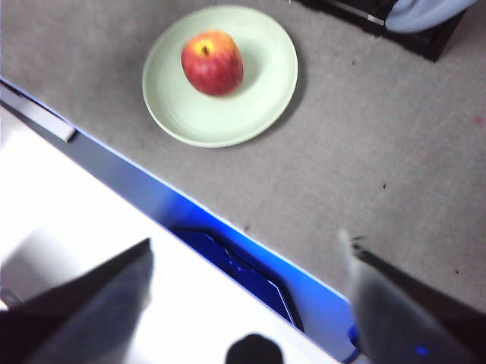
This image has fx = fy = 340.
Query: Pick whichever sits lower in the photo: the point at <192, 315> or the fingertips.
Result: The point at <192, 315>.
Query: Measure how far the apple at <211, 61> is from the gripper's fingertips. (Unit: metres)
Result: ~0.30 metres.
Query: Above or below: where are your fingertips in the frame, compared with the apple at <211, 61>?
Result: Below.
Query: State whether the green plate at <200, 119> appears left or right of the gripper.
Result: Left.
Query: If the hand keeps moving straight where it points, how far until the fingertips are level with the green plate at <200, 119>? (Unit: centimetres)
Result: ~32 centimetres.
